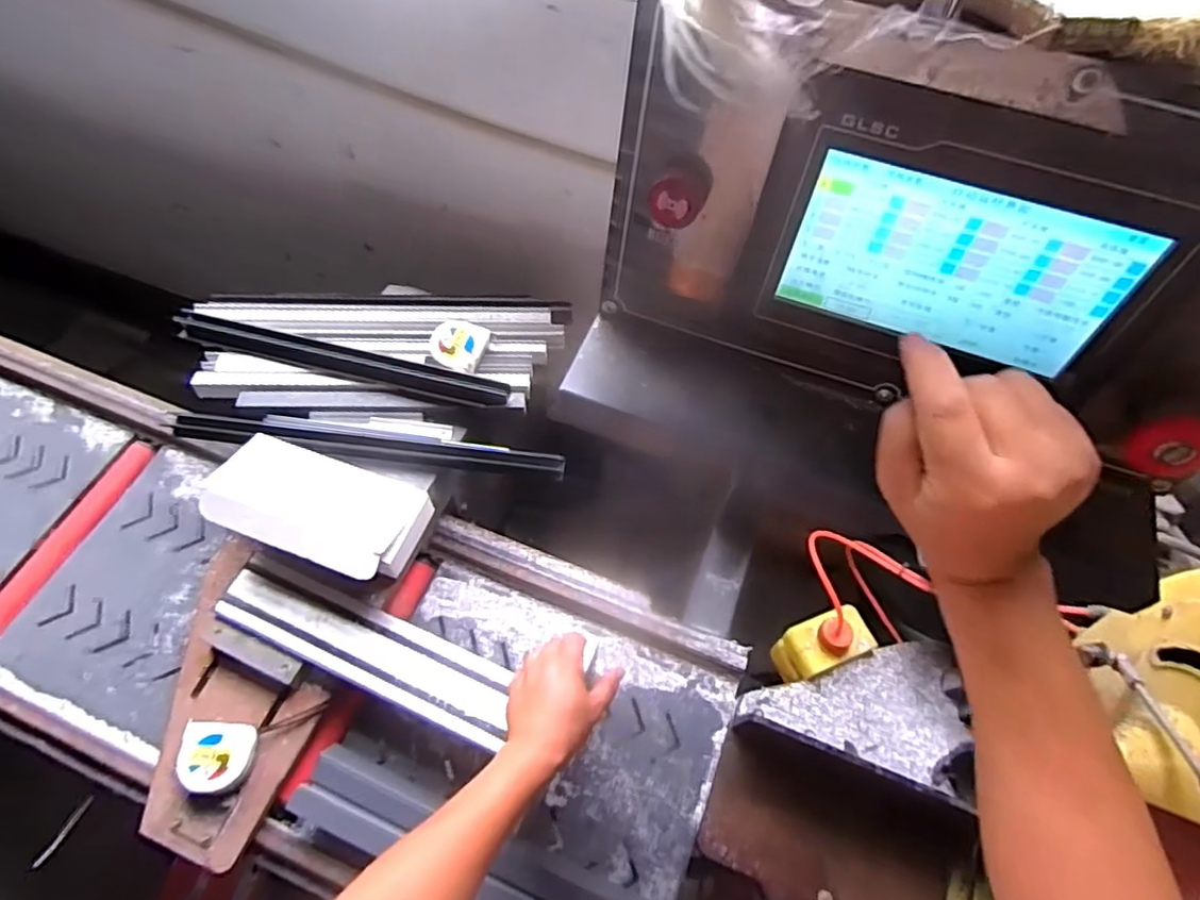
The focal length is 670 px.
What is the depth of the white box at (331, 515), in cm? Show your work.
Opposite edges: (216, 468), (417, 547)
True span: about 24.0 cm
Span in pixels = sqrt((417 - 216)^2 + (547 - 468)^2) = 216 px
Depth = focal length * true span / span in pixels = 670 * 24.0 / 216 = 74.4 cm
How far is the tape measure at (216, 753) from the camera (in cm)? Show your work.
Opposite edges: (176, 757), (254, 757)
True span: about 8.1 cm
Span in pixels = 254 - 176 = 78 px
Depth = focal length * true span / span in pixels = 670 * 8.1 / 78 = 69.6 cm
